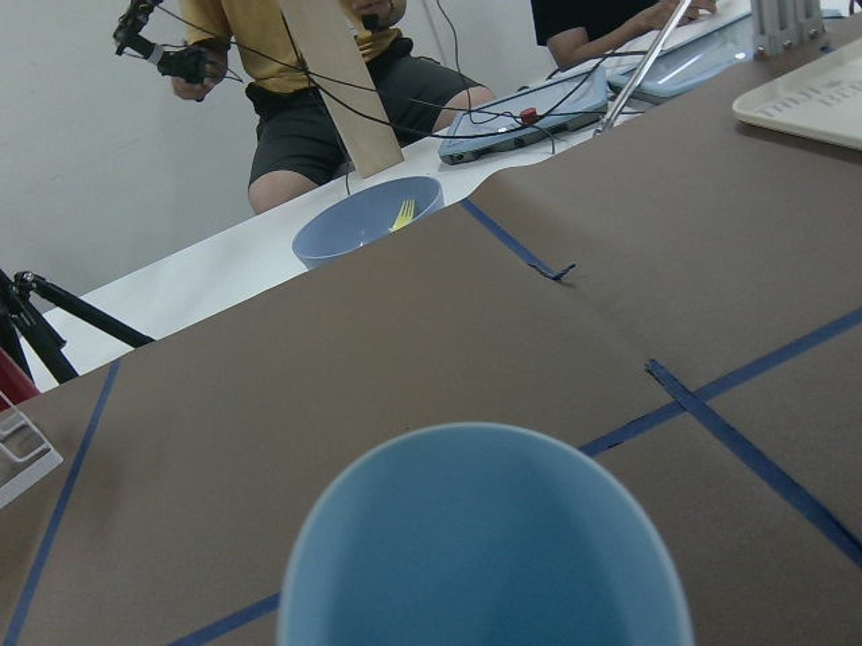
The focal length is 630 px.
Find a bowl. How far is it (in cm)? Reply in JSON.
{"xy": [364, 216], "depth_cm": 83.0}
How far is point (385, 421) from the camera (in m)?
0.404
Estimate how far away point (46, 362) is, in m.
0.732
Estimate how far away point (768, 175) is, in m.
0.480
